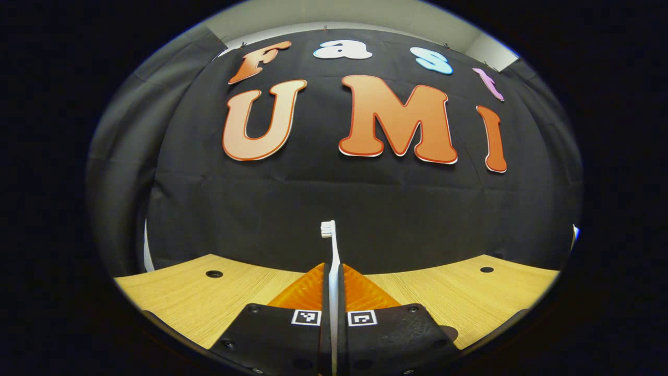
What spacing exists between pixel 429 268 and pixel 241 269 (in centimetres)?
63.8

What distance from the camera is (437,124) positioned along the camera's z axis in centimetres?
41.9

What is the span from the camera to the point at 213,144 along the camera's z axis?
471mm

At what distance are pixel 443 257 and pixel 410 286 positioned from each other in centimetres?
19.7

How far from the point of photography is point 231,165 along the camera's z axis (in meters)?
0.471

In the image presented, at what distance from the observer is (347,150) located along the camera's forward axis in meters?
0.443

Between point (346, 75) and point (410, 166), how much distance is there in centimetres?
40.3

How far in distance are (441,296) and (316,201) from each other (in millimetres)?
456

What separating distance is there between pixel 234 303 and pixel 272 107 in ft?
2.091

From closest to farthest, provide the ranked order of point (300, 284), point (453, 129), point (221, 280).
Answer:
point (300, 284)
point (221, 280)
point (453, 129)

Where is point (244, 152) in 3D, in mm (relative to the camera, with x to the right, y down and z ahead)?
(-287, -150, 467)

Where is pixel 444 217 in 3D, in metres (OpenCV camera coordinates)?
(0.353, 0.086, 0.442)

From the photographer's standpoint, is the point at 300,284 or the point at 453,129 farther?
the point at 453,129

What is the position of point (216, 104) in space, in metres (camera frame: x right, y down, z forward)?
(-0.487, -0.420, 0.464)

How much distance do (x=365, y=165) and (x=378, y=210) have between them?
14.5cm

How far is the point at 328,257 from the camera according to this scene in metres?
0.477

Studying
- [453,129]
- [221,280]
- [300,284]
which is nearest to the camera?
[300,284]

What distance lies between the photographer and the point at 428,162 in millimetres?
437

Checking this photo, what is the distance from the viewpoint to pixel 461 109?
416 mm

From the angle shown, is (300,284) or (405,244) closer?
(300,284)

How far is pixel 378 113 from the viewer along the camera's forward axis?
425mm

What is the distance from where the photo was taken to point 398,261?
1.527 ft
